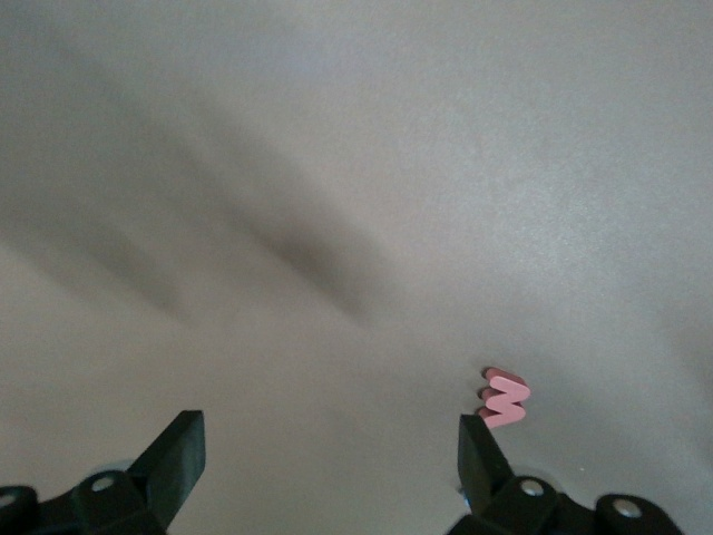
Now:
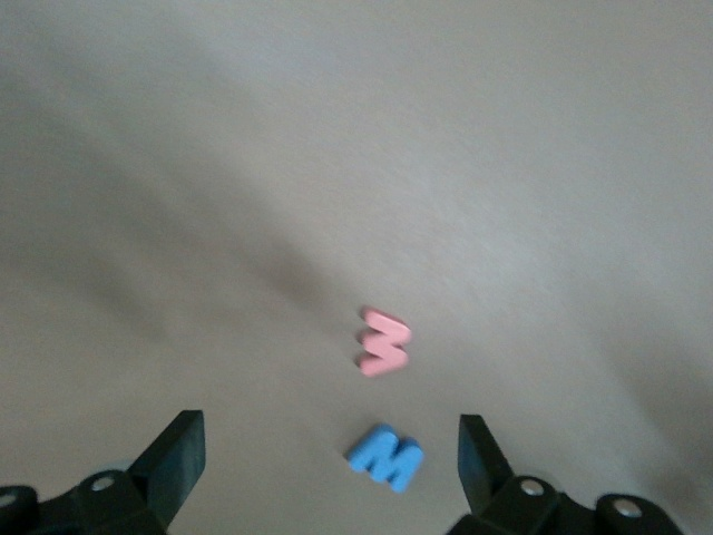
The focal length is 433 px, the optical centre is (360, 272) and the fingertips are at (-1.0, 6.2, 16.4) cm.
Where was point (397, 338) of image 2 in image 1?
[518, 397]
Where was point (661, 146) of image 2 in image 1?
out of view
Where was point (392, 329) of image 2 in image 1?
[514, 389]
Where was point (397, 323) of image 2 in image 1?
[518, 384]
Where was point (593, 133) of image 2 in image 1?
out of view
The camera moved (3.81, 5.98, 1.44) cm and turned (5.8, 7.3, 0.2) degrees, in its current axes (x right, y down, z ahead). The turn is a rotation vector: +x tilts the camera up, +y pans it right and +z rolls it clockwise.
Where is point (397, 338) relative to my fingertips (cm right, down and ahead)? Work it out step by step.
Same point in image 1: (518, 397)
Lens distortion: small
Corrected for the turn = (518, 397) rotated by (-5.8, -7.3, -0.2) degrees = (463, 440)
Shift in y = 440 - 338 = 102 px
Pixels from centre = 440 - 272 = 168 px
Depth = (focal length * move down - pixels from centre * move ahead) / shift = (433 * 5.98 - 168 * 1.44) / 102 = (2589.34 - 241.92) / 102 = 2347.42 / 102 = 23.0 cm
Right of the camera = (x - centre x) * depth / focal length = (397 - 360) * 23.0 / 433 = 2.0 cm
Down from the camera = (y - centre y) * depth / focal length = (338 - 272) * 23.0 / 433 = 3.5 cm
Offset = (right, down, depth) - fingertips = (2.0, 3.5, 23.0) - (-1.0, 6.2, 16.4) = (3.0, -2.7, 6.6) cm
Would closing now pinch that exact spot? no
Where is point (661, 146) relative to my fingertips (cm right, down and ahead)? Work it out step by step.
Same point in image 1: out of view, so can't triangulate
Estimated depth: about 23.0 cm
Right of the camera: about 16.2 cm
Down from the camera: about -6.8 cm
Offset = (right, down, depth) - fingertips = (16.2, -6.8, 23.0) - (-1.0, 6.2, 16.4) = (17.2, -13.0, 6.6) cm
Would closing now pinch that exact spot? no
